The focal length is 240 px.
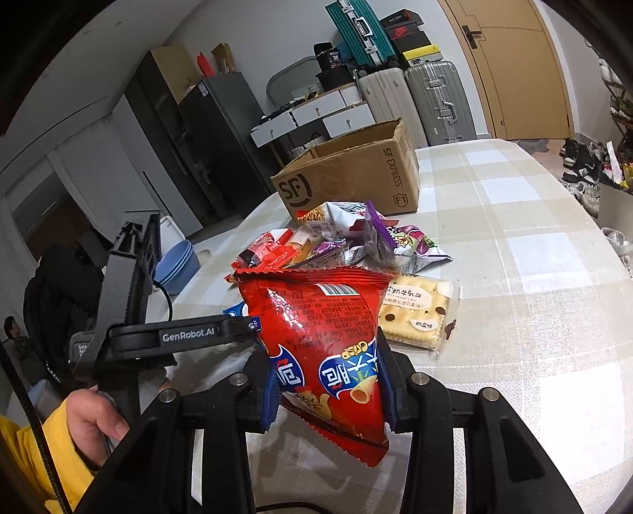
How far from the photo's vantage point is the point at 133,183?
2488 millimetres

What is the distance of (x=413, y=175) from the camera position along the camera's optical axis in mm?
297

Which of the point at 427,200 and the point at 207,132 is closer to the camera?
the point at 427,200

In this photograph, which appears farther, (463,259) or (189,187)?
(189,187)

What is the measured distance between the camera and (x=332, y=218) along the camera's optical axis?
267mm

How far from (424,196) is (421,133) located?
1409 mm

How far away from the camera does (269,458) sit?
0.139 metres

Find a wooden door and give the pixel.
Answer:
(522, 67)

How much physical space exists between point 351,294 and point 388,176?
230 millimetres

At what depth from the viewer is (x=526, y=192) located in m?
0.227

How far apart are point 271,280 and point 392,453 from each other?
0.414 ft

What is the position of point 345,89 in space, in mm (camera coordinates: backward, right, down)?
(-1299, 129, -1241)

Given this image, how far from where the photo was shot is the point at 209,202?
2575mm

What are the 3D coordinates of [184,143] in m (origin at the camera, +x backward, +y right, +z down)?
(-2.035, -1.530, -1.395)

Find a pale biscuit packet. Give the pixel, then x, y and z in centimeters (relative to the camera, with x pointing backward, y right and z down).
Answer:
[415, 312], at (-17.0, 6.6, 3.0)

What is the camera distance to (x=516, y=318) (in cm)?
13.6

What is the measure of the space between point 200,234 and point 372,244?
121.35 inches

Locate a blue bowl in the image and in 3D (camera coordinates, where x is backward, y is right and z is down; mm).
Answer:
[178,265], at (-552, -385, -18)

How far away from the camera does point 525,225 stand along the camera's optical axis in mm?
193

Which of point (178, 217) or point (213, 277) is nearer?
point (213, 277)
